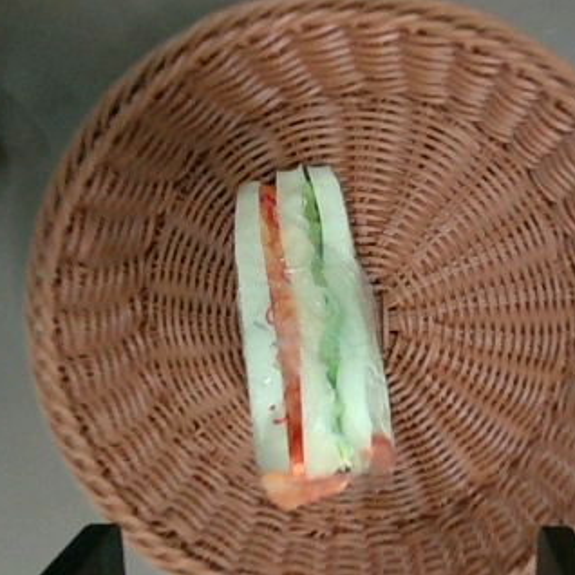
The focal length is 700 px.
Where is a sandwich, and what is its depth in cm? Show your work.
Position in the image: (308, 342)
Endpoints: (243, 343), (376, 328)
Size in pixels = sqrt((376 - 243)**2 + (343 - 328)**2) = 134 px
True size ~ 5.3 cm
Distance = focal length * true size / size in pixels = 700 * 5.3 / 134 = 27.7 cm
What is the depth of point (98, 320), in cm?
33.6
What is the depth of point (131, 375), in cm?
35.1
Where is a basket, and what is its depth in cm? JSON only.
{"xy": [565, 228], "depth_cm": 33.9}
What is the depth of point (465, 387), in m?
0.348
